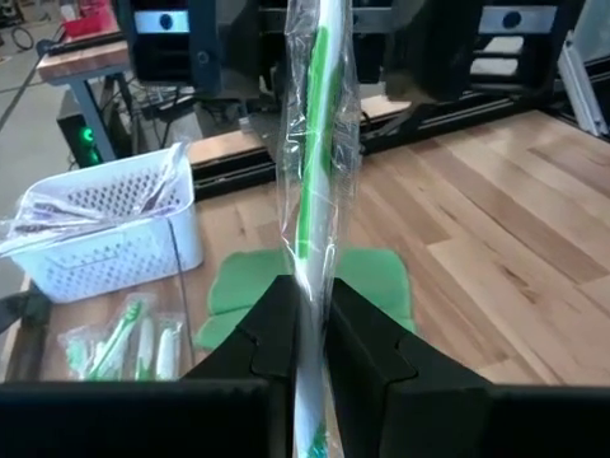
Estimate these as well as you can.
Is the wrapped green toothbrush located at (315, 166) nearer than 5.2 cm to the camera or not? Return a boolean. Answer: false
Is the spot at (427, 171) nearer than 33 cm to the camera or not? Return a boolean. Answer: false
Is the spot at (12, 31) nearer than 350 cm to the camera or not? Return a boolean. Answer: false
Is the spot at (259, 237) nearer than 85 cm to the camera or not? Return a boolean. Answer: true
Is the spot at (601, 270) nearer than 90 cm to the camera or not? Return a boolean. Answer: true
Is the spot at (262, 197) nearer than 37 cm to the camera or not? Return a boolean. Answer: false
